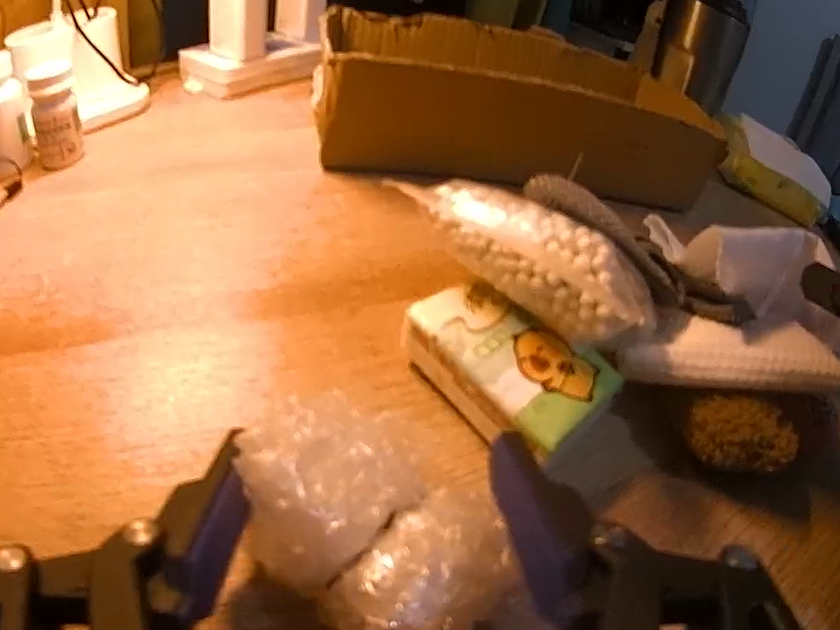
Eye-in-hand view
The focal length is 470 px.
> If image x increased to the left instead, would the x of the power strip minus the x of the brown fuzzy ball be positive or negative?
positive
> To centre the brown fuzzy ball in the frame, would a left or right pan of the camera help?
right
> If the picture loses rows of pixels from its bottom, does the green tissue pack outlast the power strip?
no
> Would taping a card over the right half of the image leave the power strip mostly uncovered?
yes
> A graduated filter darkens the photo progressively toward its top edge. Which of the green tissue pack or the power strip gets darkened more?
the power strip
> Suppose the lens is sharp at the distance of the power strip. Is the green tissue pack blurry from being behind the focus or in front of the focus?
in front of the focus
